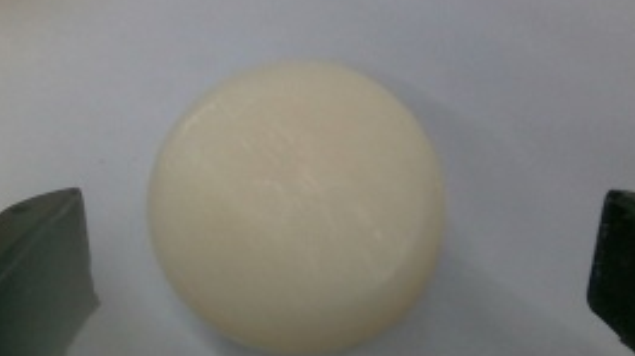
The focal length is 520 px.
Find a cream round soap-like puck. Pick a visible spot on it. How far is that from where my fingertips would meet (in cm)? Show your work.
Where the fingertips would meet: pixel (331, 203), depth ≈ 11.2 cm
Cream round soap-like puck: pixel (297, 205), depth ≈ 10.8 cm
Ahead = object depth - fingertip depth = 10.8 - 11.2 = -0.4 cm
Right of the fingertips ≈ -0.7 cm
Down from the fingertips ≈ 0.0 cm
Total distance = √(ahead² + right² + down²) = √((-0.4)² + (-0.7)² + 0.0²) = 0.8 cm
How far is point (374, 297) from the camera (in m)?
0.103
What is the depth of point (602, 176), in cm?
14.0
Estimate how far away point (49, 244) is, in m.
0.080
